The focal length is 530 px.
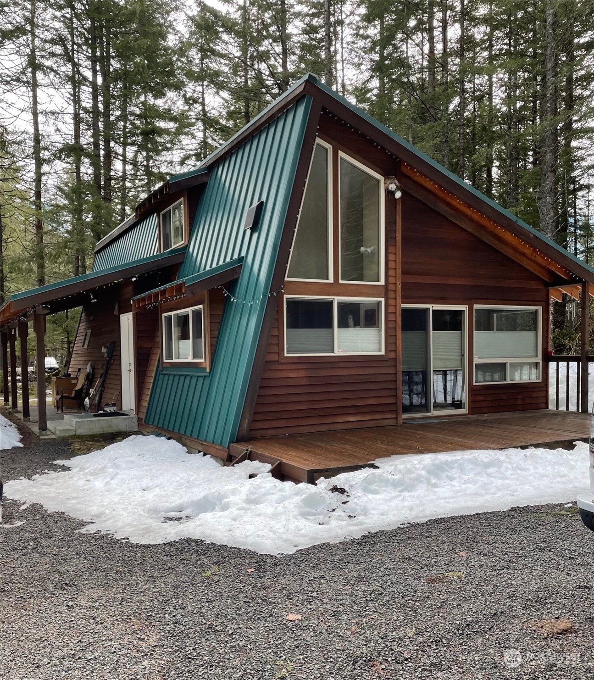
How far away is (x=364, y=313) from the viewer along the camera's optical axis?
26.0 feet

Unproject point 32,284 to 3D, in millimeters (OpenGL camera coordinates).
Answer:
(-10013, 2095, -20141)

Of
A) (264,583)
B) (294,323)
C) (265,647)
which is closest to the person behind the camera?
(265,647)

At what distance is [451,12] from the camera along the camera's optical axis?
16.9m

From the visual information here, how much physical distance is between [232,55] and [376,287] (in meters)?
13.6

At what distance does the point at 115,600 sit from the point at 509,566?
2479 millimetres

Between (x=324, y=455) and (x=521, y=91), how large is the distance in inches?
560

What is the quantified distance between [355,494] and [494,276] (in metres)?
5.90

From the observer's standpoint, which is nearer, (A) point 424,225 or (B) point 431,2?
(A) point 424,225

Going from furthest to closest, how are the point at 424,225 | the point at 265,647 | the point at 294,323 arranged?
the point at 424,225 → the point at 294,323 → the point at 265,647

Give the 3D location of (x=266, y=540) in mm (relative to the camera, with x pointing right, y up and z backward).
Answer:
(-236, -1539, -4074)

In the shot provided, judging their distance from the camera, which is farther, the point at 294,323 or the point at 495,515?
the point at 294,323

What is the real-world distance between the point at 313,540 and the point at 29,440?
6.97 meters

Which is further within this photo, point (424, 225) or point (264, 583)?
point (424, 225)

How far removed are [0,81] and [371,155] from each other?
15141mm

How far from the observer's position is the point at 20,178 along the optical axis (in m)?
17.1

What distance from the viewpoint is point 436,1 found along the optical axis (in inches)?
647

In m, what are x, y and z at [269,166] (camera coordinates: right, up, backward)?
(-0.37, 2.39, -7.35)

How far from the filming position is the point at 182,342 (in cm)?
862

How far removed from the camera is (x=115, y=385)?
447 inches

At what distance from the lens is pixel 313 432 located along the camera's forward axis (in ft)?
24.0

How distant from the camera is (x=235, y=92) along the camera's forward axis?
1733 cm

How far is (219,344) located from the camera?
748 centimetres
